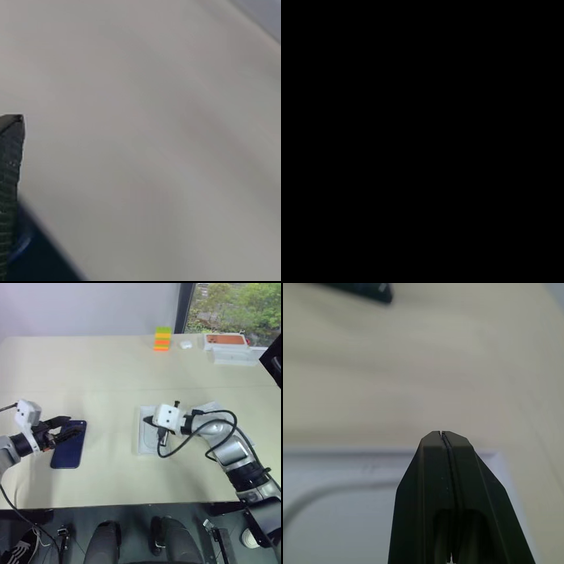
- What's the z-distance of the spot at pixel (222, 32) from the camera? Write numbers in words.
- Twenty-five centimetres
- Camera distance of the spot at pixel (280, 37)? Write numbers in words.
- Twenty-five centimetres
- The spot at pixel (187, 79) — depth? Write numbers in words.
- Twenty-two centimetres
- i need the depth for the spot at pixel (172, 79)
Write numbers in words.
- Twenty-two centimetres
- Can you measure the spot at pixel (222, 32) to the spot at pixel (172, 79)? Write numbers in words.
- Five centimetres
